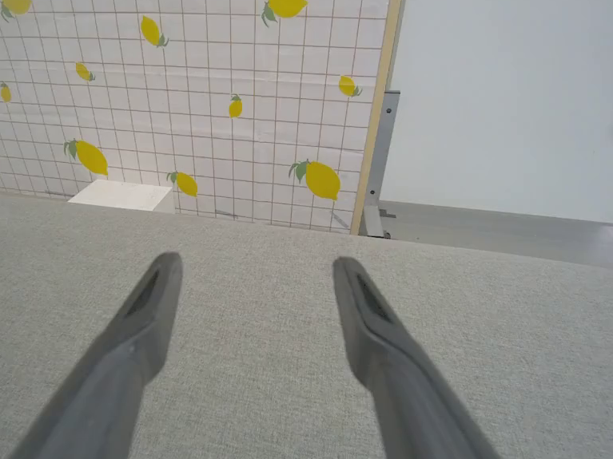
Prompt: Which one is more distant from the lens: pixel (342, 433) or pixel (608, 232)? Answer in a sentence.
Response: Pixel (608, 232), it's more distant.

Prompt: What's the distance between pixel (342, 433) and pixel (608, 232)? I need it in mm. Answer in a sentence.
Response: It's about 1189 millimeters.

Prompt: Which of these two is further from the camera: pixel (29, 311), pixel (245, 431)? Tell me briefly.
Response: Pixel (29, 311), by depth.

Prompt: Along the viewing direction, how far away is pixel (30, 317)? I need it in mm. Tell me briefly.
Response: 274 millimeters from the camera.

